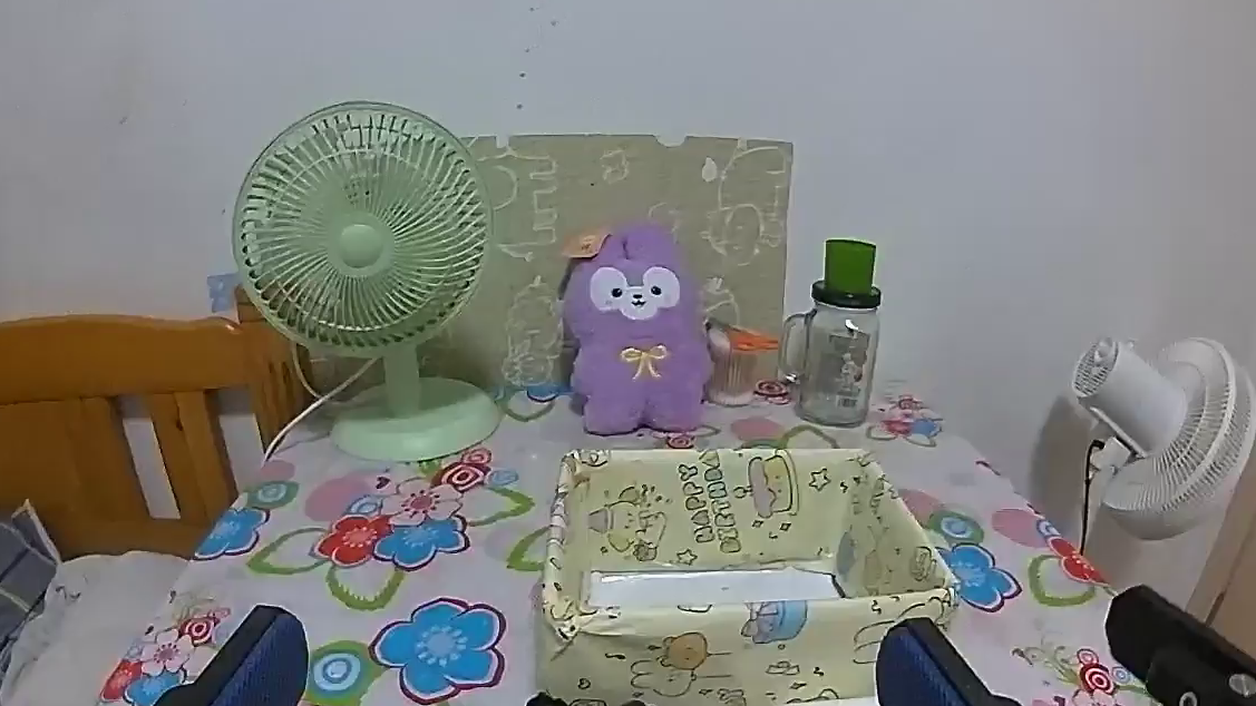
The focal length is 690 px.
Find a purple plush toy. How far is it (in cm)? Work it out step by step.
Location: (628, 298)
Edge pixels: (576, 338), (702, 323)
Size in the image = √((702 - 576)² + (338 - 323)²) = 127 px
Real size ≈ 12.9 cm
Depth = focal length × real size / size in the image = 690 × 12.9 / 127 = 70.1 cm
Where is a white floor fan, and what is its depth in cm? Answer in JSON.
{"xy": [1179, 419], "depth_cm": 64.2}
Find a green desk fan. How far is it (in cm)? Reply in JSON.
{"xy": [361, 213], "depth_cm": 49.6}
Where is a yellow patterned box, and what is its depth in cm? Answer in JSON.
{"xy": [727, 585], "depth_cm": 43.5}
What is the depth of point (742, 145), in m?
0.712
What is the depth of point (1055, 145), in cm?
71.0
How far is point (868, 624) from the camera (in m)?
0.284
